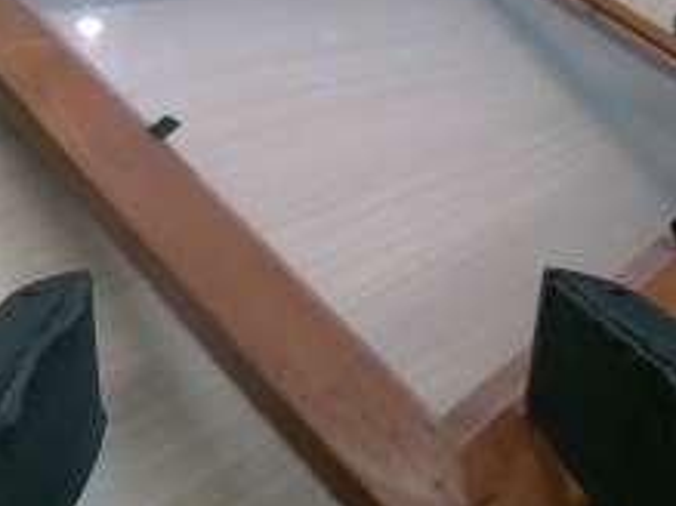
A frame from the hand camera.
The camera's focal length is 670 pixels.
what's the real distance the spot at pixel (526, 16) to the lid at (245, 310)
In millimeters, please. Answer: 267 mm.
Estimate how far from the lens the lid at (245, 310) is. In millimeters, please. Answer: 96 mm.
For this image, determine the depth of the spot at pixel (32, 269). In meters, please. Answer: 0.135 m.
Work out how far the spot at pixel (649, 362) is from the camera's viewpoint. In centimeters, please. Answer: 7.7 cm.
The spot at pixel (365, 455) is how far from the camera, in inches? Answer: 3.4 in.
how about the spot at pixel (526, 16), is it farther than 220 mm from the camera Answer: Yes.
